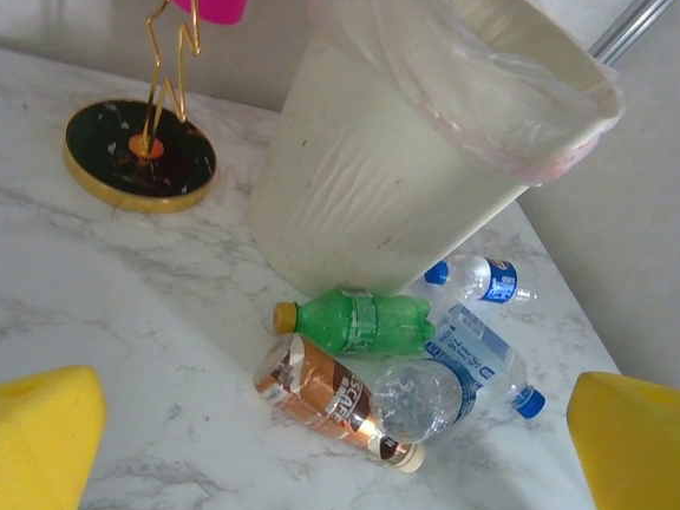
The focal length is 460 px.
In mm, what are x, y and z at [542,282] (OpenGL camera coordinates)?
(320, -44, -736)

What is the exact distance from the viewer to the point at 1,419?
0.070 metres

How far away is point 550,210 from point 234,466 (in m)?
0.738

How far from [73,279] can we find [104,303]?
0.113 feet

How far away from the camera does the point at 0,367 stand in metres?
0.326

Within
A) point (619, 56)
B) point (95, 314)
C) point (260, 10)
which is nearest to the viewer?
point (95, 314)

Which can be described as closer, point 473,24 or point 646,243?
point 473,24

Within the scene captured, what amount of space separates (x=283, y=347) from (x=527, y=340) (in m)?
0.392

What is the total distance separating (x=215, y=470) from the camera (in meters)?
0.354

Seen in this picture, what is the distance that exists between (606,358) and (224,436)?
0.586 metres

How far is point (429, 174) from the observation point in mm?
348

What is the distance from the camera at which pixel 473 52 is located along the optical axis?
0.274 m

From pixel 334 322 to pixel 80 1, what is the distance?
45.7 centimetres

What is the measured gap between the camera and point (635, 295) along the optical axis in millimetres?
735

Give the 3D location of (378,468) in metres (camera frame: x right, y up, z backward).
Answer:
(0.034, -0.192, -0.418)

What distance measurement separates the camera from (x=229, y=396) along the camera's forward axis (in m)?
0.394

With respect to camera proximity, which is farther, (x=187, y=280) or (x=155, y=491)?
(x=187, y=280)

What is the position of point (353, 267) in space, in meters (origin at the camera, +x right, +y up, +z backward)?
(0.013, -0.012, -0.449)

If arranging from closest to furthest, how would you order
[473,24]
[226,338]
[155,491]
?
1. [155,491]
2. [226,338]
3. [473,24]

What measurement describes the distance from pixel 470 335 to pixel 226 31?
0.474 m

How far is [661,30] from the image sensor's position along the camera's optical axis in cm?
71.9

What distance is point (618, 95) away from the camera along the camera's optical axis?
38.6 centimetres

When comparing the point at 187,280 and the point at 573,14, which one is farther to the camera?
the point at 573,14
